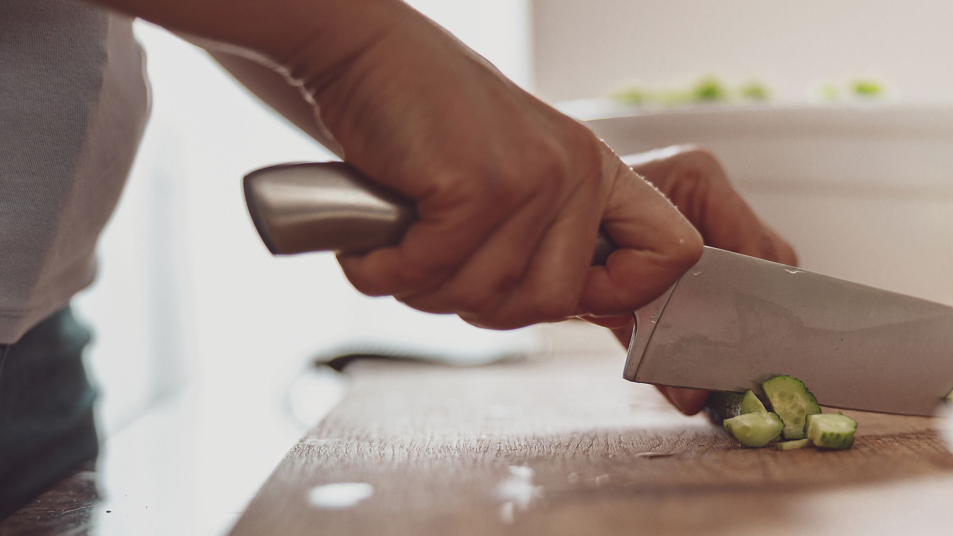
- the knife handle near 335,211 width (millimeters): 27
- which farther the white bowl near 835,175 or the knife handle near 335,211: white bowl
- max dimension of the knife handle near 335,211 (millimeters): 113
